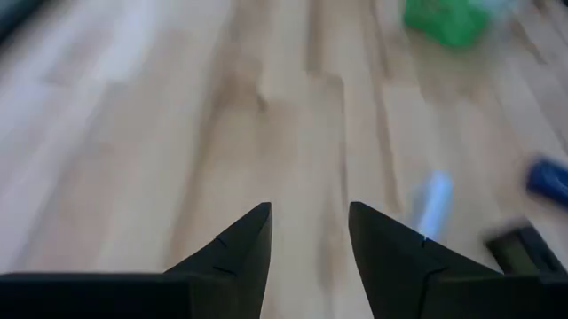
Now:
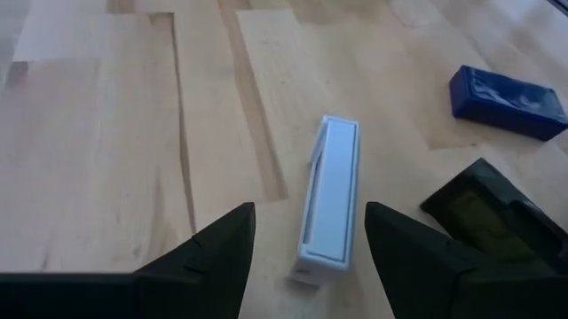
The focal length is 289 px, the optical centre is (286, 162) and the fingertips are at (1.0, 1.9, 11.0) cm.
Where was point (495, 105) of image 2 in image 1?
[557, 191]
